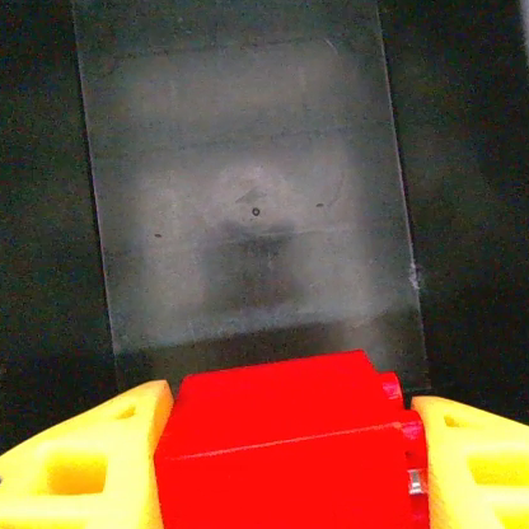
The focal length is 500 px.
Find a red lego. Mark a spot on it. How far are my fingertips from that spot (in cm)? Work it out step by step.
Where the fingertips would meet: pixel (300, 422), depth ≈ 9.4 cm
Red lego: pixel (300, 449), depth ≈ 7.0 cm
Ahead = object depth − fingertip depth = 7.0 − 9.4 = -2.4 cm
Right of the fingertips ≈ 0.0 cm
Down from the fingertips ≈ -0.5 cm
Straight-line distance = √(ahead² + right² + down²) = √((-2.4)² + 0.0² + (-0.5)²) = 2.5 cm
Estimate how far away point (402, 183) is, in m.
0.162
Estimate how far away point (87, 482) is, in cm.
7.3
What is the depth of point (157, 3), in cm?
15.8
